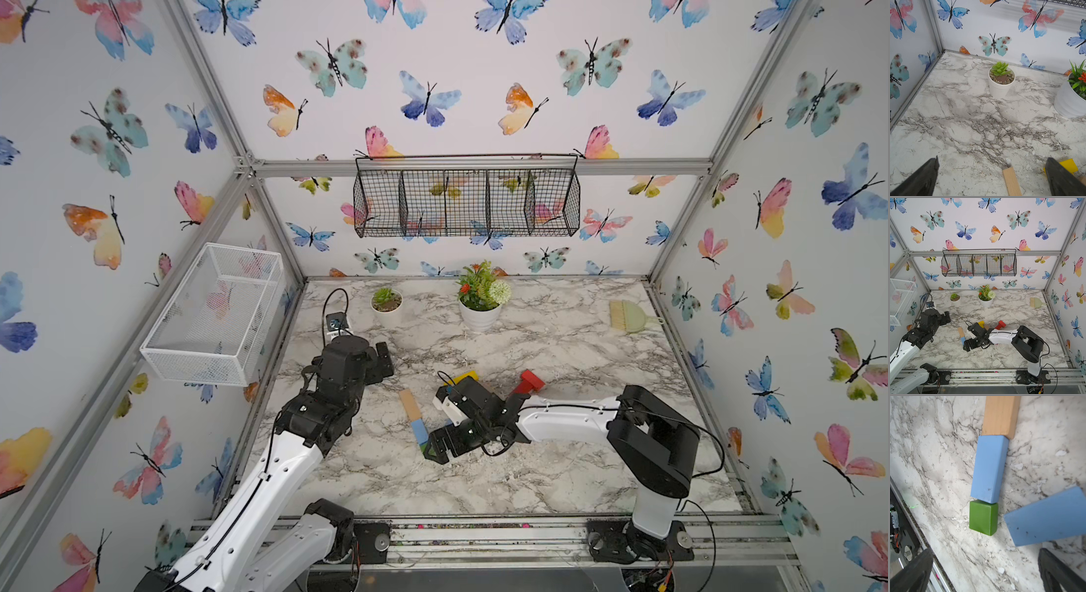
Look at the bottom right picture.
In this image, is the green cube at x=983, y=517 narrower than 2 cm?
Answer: no
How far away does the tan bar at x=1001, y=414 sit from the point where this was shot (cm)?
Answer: That's 9.8 cm.
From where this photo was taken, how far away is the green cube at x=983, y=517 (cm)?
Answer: About 11.6 cm.
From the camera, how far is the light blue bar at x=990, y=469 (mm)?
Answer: Around 108 mm.
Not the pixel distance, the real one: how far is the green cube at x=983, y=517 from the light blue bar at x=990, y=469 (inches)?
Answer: They're about 1.8 in apart.
